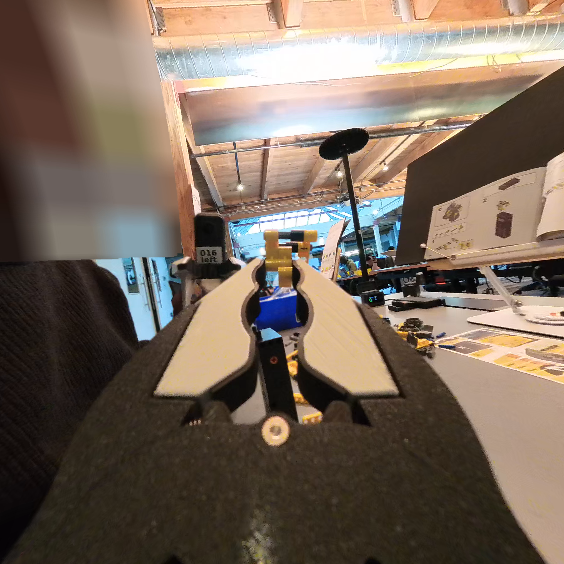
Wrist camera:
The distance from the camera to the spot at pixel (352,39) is 1.93 m.
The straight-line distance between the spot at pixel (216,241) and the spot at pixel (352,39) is 2.57 m.
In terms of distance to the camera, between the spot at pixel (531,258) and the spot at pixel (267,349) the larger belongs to the spot at pixel (531,258).
